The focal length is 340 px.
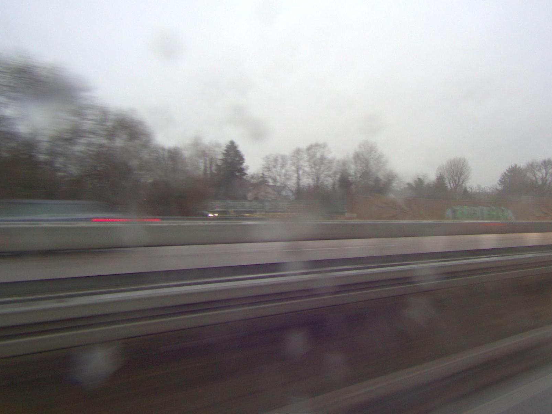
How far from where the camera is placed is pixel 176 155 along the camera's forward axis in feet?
121

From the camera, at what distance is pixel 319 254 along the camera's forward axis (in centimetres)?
382

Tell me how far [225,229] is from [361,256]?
87.6 inches

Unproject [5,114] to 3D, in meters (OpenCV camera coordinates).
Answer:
(-24.47, -8.07, 32.22)

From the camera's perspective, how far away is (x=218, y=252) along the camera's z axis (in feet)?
10.1

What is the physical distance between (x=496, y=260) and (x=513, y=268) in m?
0.39

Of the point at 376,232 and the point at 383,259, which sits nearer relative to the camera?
the point at 376,232

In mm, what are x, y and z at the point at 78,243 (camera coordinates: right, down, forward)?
(-1476, 265, 2632)

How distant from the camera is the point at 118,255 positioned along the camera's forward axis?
8.93 feet

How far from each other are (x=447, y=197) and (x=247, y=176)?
137 feet

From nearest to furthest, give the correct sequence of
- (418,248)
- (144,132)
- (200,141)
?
(418,248), (144,132), (200,141)

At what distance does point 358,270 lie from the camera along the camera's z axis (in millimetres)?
3681

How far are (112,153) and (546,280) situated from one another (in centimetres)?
3510

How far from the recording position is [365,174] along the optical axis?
78789 mm

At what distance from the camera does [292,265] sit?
4.13 metres

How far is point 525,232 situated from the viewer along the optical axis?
5.50m

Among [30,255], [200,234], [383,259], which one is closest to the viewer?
[30,255]

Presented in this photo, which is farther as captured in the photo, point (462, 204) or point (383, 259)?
point (462, 204)

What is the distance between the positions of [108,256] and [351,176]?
252ft

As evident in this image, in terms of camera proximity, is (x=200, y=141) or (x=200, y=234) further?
(x=200, y=141)

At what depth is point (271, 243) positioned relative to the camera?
3.39 meters

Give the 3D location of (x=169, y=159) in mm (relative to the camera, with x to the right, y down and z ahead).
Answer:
(-11326, -4834, 36915)

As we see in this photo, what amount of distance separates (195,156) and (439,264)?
37.8m
